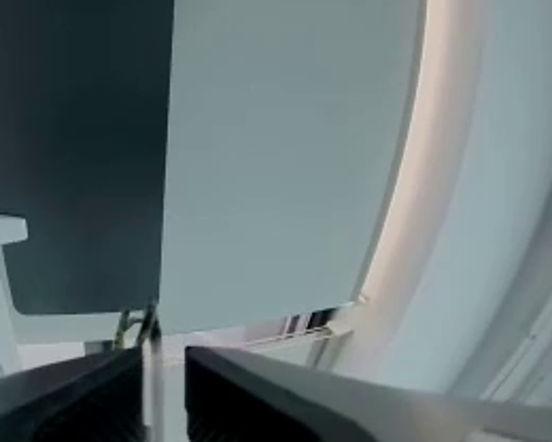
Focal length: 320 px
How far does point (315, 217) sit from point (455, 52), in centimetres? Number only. 58.2
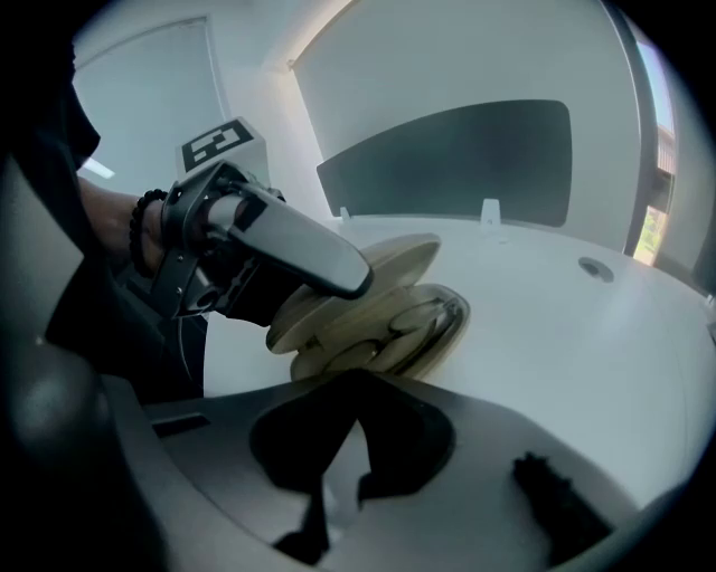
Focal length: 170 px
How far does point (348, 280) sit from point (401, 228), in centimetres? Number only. 39.0
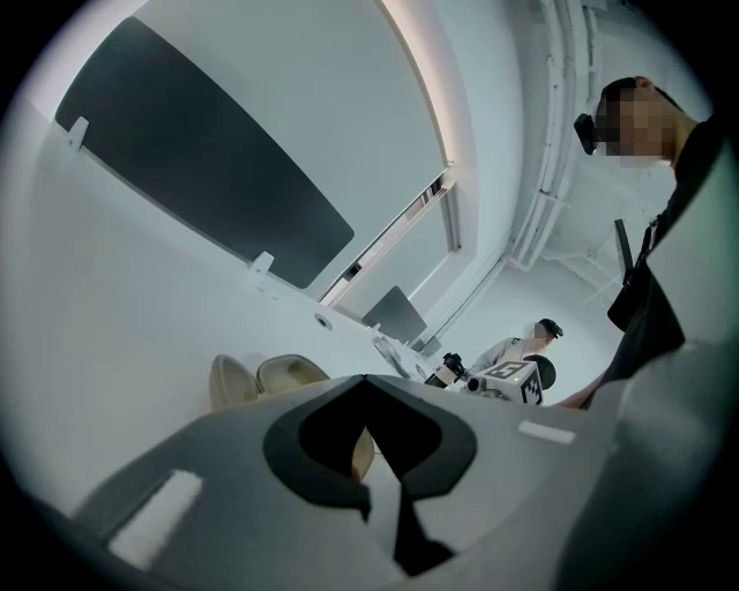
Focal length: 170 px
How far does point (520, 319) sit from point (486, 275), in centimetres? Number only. 80.7
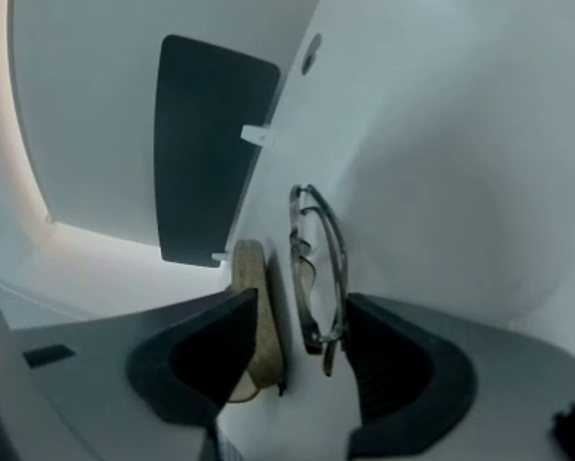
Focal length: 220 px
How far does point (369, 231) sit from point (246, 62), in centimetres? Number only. 39.4
